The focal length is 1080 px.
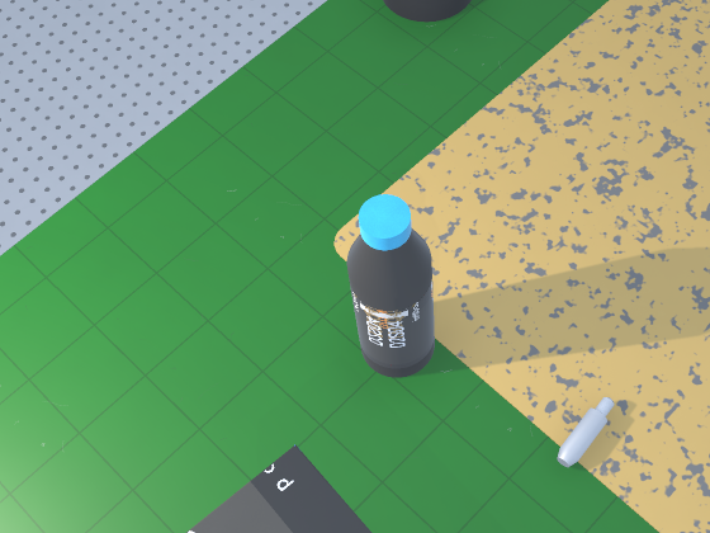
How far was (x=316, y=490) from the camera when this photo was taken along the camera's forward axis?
1.645 ft

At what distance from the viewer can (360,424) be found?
2.407 ft

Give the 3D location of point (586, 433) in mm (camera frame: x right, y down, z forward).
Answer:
(150, 108, 702)

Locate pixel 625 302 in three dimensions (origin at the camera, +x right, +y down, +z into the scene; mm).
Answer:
(192, 26, 762)

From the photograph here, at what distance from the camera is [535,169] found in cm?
82.6

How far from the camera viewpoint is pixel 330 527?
0.49 m

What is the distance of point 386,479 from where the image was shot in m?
0.71

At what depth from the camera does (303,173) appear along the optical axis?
0.84 meters

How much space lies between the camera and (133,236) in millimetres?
825

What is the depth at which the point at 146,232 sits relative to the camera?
82.6 centimetres

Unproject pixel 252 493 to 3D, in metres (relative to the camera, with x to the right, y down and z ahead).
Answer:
(-0.047, 0.105, 0.503)

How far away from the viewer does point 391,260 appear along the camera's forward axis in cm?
63.1
